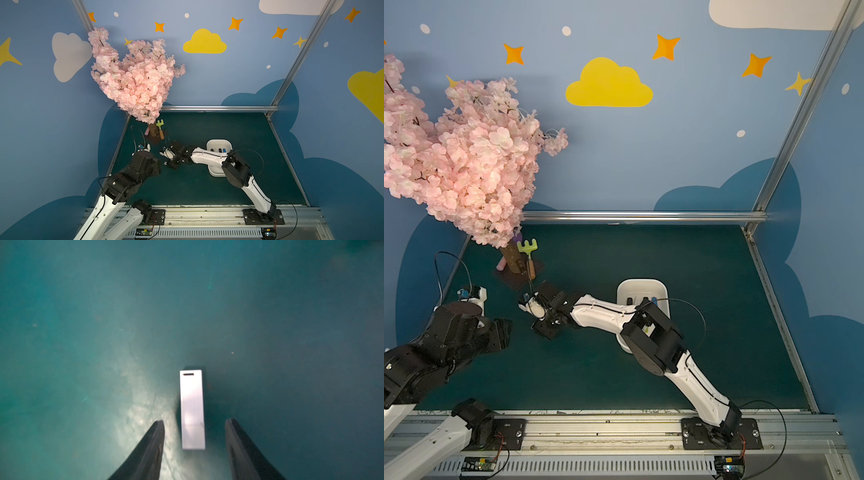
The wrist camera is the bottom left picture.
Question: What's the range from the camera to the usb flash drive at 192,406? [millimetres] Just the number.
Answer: 104

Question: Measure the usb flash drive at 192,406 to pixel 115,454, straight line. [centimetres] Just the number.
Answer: 8.0

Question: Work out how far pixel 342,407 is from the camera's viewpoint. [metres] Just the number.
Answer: 0.103

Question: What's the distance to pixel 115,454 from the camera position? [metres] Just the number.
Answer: 0.116

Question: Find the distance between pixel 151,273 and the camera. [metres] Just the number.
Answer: 0.137

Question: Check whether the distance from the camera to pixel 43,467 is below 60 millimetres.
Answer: Nope

